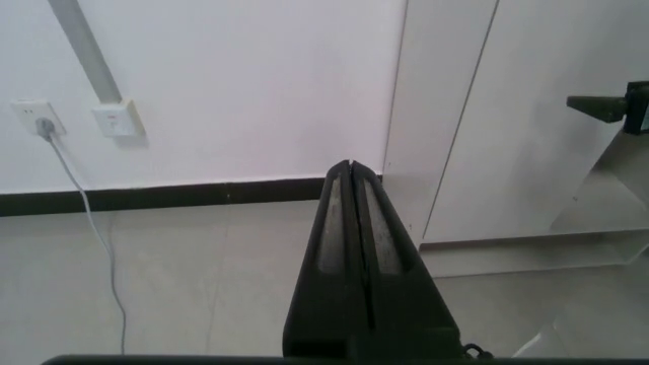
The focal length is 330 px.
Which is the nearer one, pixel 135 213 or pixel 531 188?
pixel 531 188

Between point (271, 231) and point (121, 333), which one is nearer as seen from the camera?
point (121, 333)

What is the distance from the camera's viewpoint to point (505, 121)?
39.3cm

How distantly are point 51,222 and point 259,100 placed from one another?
0.518 metres

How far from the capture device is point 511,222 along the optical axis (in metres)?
0.536

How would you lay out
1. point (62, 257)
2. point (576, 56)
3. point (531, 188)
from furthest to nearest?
1. point (62, 257)
2. point (531, 188)
3. point (576, 56)

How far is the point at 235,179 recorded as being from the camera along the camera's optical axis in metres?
0.679

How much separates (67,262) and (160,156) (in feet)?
0.893

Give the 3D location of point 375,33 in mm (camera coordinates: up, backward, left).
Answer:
(247, -531, -89)

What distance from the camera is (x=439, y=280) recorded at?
63.2 cm

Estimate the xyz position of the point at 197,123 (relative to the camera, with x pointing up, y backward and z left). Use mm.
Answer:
(115, -595, 223)

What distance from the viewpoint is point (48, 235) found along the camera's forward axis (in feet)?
2.182

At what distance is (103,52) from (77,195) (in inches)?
12.34

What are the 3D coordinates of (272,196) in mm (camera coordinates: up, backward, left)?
(-20, -703, 104)

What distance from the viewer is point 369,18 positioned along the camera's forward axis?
517 millimetres

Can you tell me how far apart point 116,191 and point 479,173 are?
665 mm

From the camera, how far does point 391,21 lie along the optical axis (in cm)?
52.0

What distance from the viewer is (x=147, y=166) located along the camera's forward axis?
0.640 meters

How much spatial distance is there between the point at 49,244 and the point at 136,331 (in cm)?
28.4

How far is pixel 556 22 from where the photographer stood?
0.320 m

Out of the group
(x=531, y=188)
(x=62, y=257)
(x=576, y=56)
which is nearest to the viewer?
(x=576, y=56)

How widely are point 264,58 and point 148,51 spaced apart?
17.9cm
